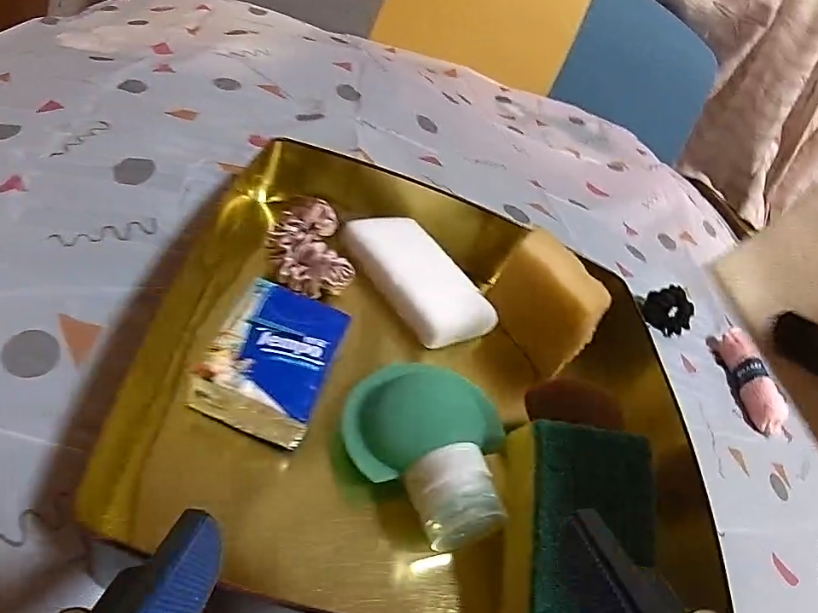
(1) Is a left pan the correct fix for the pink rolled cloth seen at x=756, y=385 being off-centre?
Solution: No
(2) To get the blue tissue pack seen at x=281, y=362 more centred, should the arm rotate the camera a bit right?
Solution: No
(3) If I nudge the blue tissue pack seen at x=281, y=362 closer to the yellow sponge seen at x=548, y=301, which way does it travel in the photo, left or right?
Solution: Right
